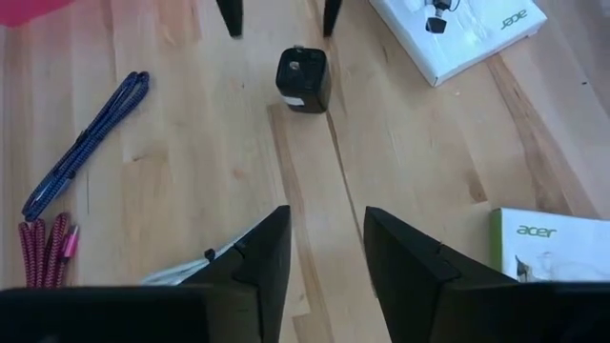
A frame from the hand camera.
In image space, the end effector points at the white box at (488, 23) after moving up.
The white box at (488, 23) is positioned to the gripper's right.
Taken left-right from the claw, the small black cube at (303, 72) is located 1.0 cm to the left.
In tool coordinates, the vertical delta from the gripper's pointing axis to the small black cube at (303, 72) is 4.4 cm up.
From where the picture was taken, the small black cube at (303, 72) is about 20.3 cm away.
